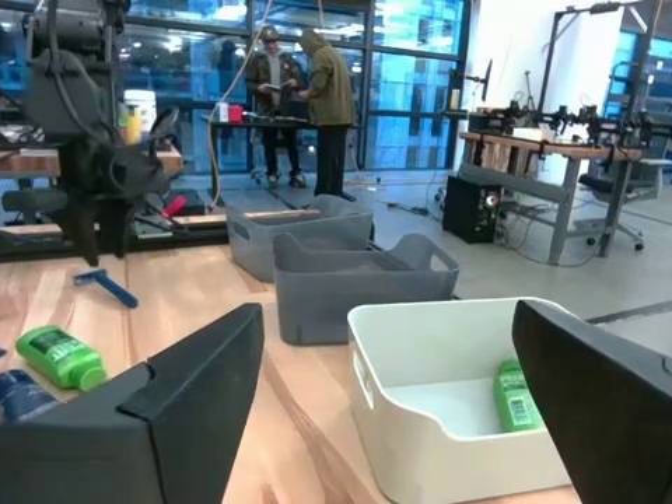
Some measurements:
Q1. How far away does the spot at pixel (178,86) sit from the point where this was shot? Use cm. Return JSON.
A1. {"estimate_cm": 372.4}

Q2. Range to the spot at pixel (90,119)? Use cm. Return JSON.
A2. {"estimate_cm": 44.6}

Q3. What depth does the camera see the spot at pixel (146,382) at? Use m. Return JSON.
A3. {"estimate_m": 0.068}

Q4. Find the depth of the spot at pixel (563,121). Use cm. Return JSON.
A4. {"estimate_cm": 280.3}

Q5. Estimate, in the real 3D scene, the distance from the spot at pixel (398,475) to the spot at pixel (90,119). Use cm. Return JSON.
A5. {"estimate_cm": 41.6}

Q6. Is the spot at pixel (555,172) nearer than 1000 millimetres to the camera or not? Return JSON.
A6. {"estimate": false}

